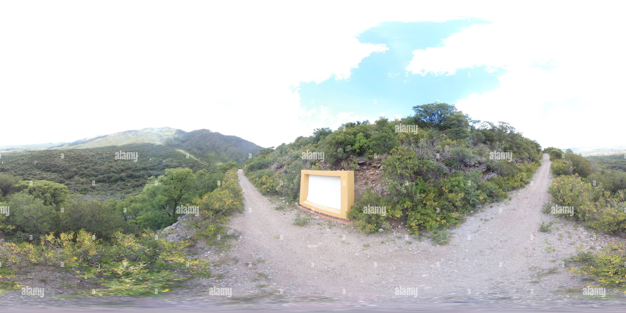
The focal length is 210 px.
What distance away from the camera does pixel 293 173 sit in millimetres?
14078

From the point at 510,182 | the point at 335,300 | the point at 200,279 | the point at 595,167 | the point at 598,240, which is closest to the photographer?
the point at 335,300

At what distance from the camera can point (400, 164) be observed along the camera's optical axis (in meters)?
8.67

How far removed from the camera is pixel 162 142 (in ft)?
258

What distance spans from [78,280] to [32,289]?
55 cm

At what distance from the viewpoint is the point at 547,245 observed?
6.37 m

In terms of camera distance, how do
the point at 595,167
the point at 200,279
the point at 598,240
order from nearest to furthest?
the point at 200,279, the point at 598,240, the point at 595,167

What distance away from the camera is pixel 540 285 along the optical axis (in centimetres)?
440

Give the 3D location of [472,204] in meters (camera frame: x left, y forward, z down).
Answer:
(-6.85, 9.05, 2.06)

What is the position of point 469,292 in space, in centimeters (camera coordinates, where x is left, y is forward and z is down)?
(-314, 422, 273)

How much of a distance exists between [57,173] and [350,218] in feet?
168

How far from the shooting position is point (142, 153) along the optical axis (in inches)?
2115

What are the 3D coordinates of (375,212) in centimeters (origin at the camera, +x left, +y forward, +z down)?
(-239, 809, 215)

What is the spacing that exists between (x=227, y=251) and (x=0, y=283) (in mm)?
4192

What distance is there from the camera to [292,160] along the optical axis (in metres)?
18.0

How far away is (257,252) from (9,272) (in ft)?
15.6

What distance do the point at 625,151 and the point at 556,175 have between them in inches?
901

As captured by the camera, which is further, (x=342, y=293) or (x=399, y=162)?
(x=399, y=162)

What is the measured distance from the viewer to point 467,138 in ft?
45.7

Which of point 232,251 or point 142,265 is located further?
point 232,251

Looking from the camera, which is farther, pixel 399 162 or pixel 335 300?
pixel 399 162

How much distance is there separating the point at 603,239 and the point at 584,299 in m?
5.72

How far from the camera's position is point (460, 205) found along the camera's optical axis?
333 inches
